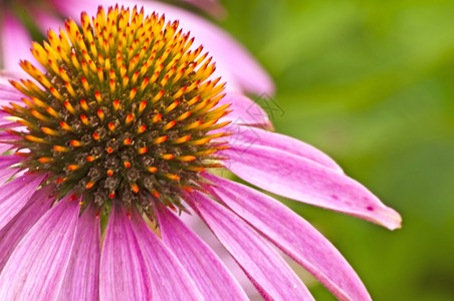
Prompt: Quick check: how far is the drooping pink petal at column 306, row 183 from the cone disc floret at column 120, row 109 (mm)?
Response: ~31mm.

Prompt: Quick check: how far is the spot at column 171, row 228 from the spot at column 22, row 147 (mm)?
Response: ~25mm.

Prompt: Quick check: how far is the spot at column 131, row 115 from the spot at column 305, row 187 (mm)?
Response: ~29mm.

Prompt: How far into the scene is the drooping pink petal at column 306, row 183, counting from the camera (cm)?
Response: ~18.7cm.

